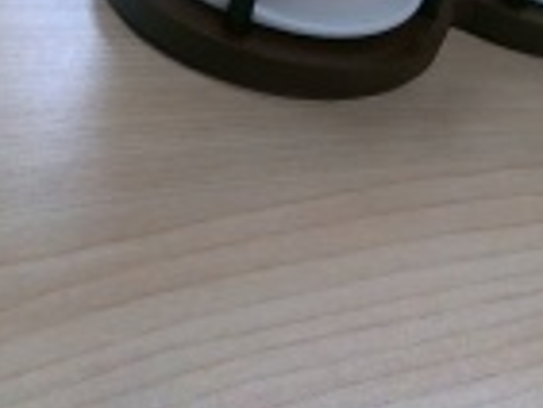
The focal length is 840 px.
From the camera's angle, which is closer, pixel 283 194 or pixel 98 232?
pixel 98 232

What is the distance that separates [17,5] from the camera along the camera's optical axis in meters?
0.223

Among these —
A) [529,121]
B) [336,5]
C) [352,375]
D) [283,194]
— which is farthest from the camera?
[529,121]

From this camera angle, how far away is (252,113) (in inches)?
8.46

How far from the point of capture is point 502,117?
0.243 metres

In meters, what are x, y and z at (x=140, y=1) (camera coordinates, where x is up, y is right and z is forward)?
(0.054, -0.035, 0.222)

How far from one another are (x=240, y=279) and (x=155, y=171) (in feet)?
0.114

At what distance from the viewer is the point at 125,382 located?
0.149 meters

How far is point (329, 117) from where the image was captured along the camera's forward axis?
222 mm

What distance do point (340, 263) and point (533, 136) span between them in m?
0.087

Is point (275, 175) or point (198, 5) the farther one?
point (198, 5)

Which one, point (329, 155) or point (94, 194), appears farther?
point (329, 155)

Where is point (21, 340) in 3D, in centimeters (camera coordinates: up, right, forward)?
(-2.5, -4.6, 15.0)

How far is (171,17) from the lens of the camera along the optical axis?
21.7 cm

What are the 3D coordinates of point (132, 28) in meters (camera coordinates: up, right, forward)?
(0.048, -0.038, 0.228)

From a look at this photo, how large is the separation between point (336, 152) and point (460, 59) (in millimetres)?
71

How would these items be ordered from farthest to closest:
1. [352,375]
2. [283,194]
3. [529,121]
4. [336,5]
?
[529,121] → [336,5] → [283,194] → [352,375]

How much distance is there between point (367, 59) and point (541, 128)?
5.7 cm

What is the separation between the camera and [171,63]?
221 mm

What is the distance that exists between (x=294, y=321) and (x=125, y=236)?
0.129 ft

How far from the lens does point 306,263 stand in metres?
0.182

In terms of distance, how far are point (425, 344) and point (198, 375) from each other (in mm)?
50

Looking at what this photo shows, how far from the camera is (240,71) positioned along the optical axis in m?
0.218
